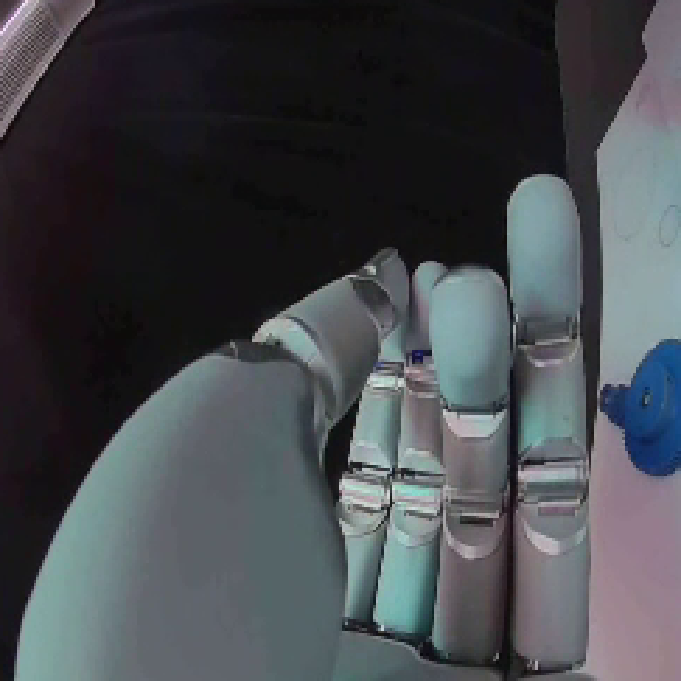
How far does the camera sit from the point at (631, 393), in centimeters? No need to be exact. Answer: Close to 19 cm.
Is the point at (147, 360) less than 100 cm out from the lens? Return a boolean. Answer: true
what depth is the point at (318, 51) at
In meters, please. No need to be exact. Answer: Approximately 0.84 m.
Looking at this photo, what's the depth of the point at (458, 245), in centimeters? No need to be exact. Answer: I'd estimate 66 cm.
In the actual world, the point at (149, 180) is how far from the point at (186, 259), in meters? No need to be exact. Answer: Close to 0.22 m.
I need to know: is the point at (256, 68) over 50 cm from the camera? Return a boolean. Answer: true
